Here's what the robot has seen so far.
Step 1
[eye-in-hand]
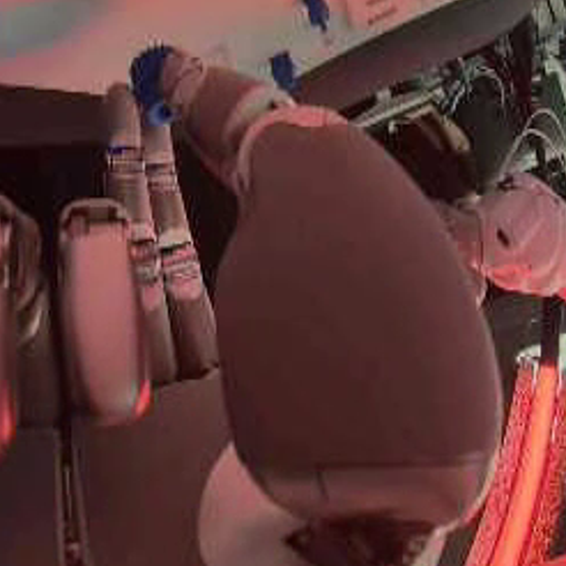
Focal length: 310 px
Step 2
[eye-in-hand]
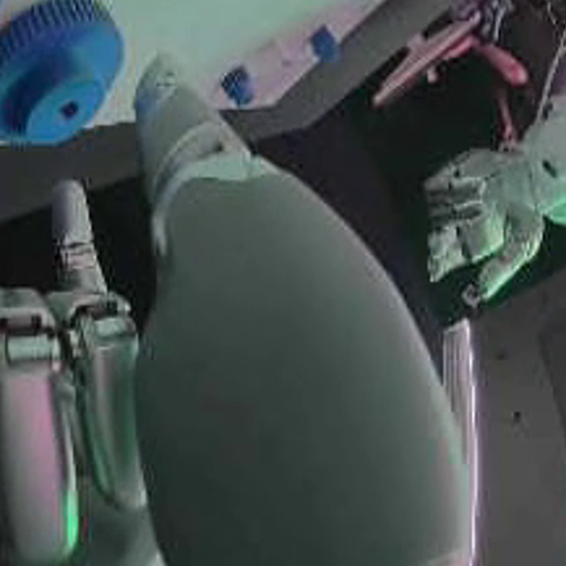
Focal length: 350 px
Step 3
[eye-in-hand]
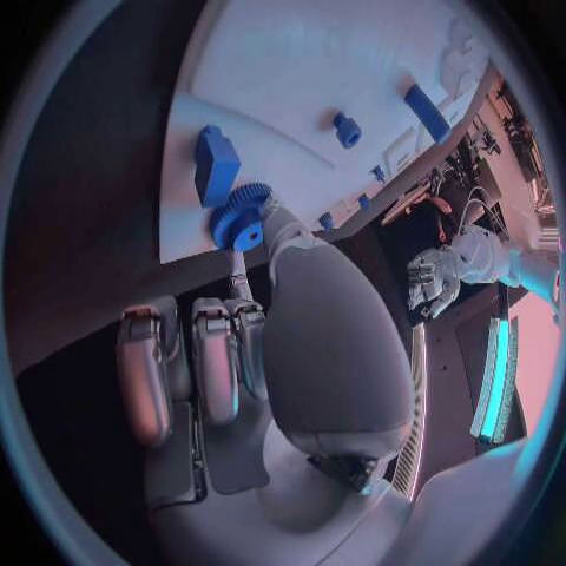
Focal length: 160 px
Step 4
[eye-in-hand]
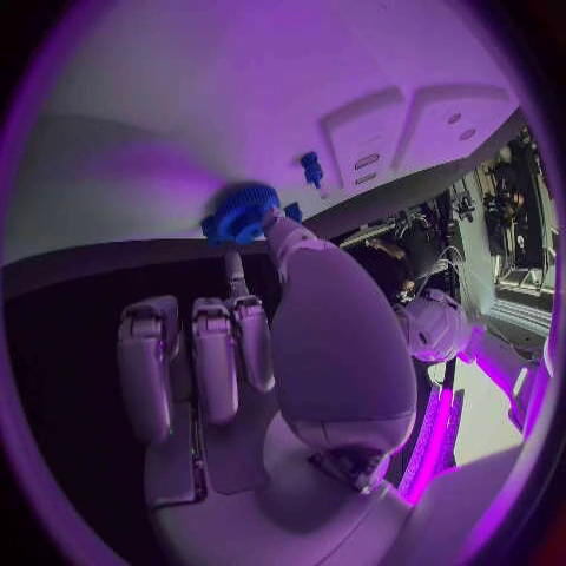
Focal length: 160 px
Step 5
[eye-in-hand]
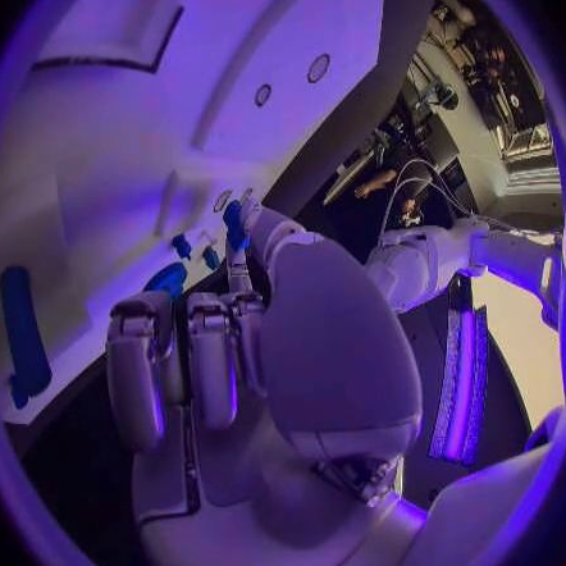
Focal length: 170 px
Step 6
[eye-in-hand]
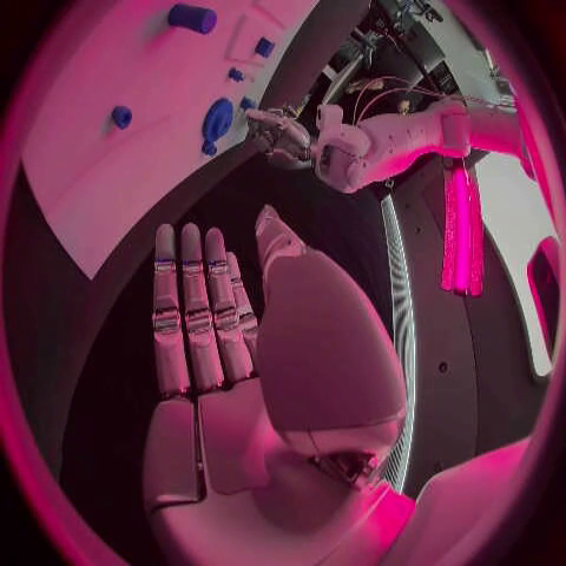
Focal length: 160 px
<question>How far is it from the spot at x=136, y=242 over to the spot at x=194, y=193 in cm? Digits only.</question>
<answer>16.6</answer>
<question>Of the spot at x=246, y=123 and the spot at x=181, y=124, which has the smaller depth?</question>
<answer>spot at x=181, y=124</answer>
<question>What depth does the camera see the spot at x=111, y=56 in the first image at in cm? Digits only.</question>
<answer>13.4</answer>
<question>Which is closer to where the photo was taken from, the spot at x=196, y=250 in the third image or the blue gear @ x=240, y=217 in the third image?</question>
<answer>blue gear @ x=240, y=217 in the third image</answer>
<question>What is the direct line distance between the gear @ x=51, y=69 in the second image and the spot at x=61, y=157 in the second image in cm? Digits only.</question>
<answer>12.6</answer>
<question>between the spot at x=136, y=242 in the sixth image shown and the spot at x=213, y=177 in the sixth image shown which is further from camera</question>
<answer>spot at x=213, y=177 in the sixth image shown</answer>
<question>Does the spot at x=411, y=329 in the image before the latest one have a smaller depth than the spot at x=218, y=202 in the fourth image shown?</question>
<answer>No.</answer>
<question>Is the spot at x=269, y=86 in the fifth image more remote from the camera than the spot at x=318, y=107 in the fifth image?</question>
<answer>No.</answer>
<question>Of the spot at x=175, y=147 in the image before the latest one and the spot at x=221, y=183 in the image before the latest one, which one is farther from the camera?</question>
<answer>spot at x=221, y=183 in the image before the latest one</answer>
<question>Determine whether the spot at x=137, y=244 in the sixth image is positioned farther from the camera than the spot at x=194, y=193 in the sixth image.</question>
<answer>No.</answer>
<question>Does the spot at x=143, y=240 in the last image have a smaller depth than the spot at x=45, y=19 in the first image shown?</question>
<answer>No.</answer>
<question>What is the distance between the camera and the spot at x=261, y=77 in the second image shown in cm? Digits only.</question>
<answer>29.3</answer>
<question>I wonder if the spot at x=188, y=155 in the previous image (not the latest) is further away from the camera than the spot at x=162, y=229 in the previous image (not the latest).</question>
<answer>No.</answer>
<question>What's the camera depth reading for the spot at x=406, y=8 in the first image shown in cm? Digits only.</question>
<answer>20.7</answer>
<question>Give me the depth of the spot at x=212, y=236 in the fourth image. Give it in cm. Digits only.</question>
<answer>14.1</answer>
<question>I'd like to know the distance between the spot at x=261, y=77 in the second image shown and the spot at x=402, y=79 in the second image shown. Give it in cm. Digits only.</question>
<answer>154.8</answer>
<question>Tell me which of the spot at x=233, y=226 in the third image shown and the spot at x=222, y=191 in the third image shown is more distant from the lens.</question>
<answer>spot at x=233, y=226 in the third image shown</answer>
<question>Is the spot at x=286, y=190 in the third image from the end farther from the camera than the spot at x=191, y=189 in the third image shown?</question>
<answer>Yes.</answer>
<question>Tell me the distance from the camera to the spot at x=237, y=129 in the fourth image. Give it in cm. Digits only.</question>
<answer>6.5</answer>
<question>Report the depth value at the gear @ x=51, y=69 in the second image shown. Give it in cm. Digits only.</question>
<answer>8.8</answer>
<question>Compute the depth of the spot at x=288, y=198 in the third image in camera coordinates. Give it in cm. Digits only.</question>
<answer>15.1</answer>
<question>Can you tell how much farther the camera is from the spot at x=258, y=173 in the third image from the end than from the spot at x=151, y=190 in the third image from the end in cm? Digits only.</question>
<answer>3.3</answer>
